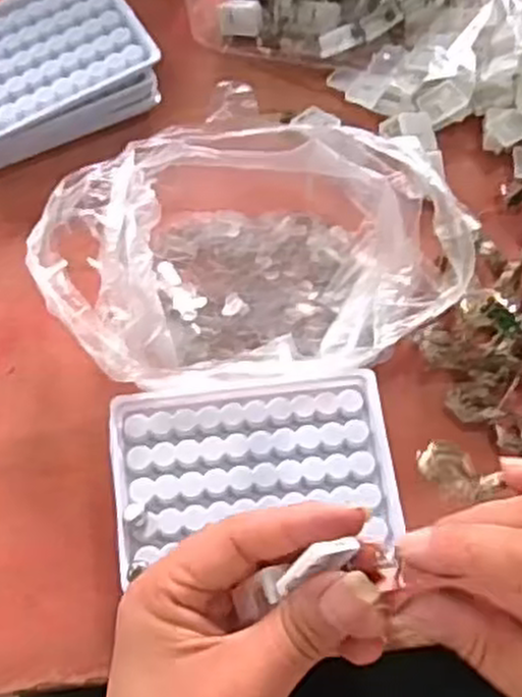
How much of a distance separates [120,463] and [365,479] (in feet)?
0.383

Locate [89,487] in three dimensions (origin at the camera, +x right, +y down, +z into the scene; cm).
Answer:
(-8.8, 7.1, 41.0)

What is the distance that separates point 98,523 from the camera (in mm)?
401

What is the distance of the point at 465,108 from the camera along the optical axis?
0.500 metres

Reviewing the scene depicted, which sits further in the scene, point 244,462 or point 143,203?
point 143,203

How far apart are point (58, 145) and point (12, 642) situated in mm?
286

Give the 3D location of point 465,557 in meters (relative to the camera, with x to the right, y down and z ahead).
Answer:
(0.061, 0.063, 0.239)

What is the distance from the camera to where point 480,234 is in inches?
18.22

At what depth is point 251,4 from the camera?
518 mm

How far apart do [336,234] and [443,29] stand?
165 millimetres

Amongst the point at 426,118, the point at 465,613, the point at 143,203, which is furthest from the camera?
the point at 426,118

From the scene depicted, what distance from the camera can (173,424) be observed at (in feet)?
1.270

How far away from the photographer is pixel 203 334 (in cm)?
43.8

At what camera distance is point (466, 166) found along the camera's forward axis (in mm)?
494

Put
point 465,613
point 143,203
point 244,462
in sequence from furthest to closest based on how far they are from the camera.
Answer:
point 143,203 → point 244,462 → point 465,613

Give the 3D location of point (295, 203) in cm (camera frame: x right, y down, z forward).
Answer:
(2.1, -8.8, 48.9)

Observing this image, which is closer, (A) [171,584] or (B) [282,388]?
(A) [171,584]

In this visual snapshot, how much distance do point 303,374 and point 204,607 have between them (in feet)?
0.512

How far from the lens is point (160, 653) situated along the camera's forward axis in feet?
0.854

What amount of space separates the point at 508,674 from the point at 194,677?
9.8 cm

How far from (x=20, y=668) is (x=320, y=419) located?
182mm

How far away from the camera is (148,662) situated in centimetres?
25.9

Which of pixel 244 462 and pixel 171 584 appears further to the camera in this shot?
pixel 244 462
